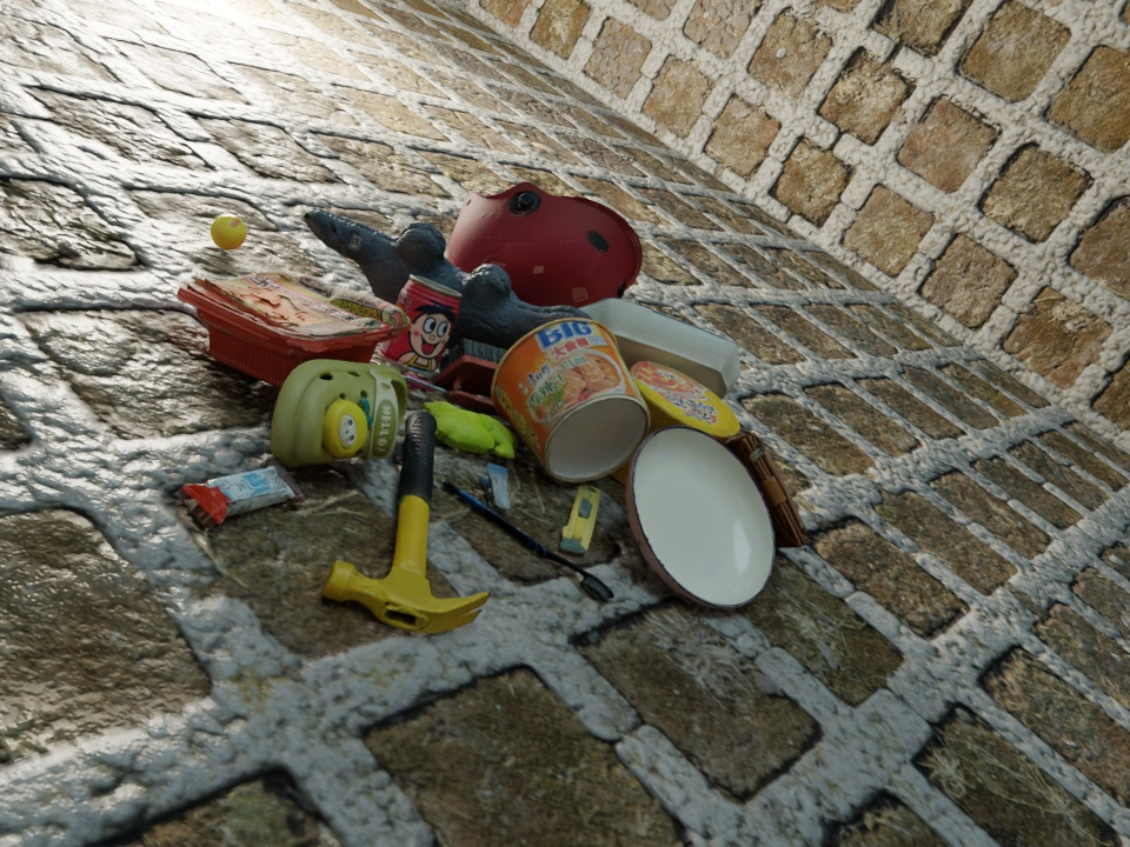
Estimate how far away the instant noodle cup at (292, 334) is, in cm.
102.4
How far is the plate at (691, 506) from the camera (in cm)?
108.5
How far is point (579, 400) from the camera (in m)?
1.067
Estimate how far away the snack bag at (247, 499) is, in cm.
84.5
